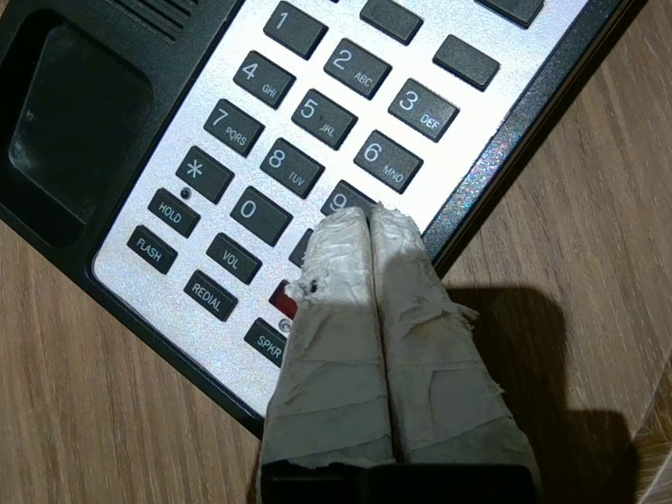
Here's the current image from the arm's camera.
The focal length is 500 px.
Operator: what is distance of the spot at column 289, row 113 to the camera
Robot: 5.1in
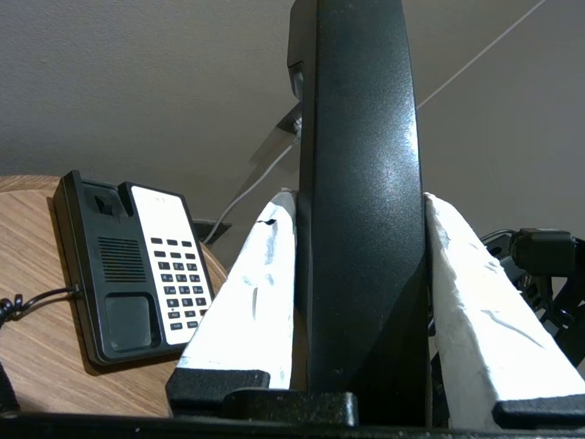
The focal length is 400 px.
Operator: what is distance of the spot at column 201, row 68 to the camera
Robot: 22.1in
